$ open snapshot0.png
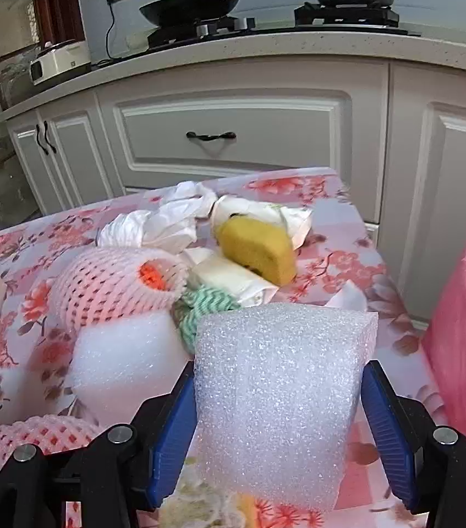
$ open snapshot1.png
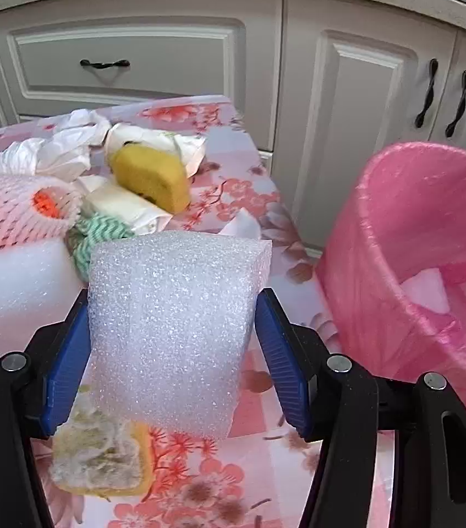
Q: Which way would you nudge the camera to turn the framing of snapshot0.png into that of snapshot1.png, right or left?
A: Right.
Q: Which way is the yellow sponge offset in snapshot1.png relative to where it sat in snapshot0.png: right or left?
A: Left.
